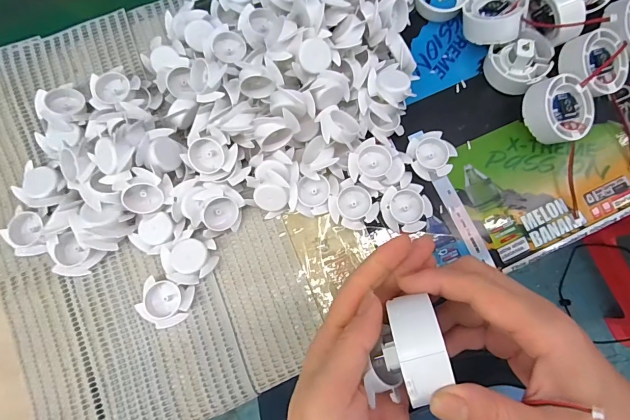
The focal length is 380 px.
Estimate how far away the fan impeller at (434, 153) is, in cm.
32.5
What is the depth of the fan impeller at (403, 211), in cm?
31.2
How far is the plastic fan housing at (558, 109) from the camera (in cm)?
31.8
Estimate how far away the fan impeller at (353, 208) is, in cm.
31.2
